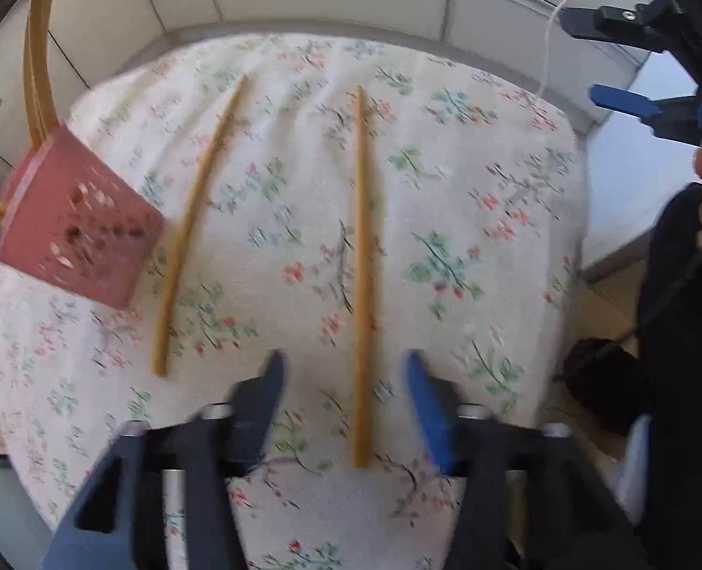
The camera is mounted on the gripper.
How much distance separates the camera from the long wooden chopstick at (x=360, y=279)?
approximately 13.8 cm

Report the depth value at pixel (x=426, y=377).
approximately 10.0 cm

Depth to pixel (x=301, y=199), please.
approximately 15.3 cm

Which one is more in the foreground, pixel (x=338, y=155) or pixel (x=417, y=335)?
pixel (x=417, y=335)

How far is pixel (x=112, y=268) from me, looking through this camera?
approximately 12.4 cm

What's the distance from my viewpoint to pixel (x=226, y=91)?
approximately 19.0 cm

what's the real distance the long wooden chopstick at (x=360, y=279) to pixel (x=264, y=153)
approximately 10.2 cm

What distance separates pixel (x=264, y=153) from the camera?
approximately 16.4 cm

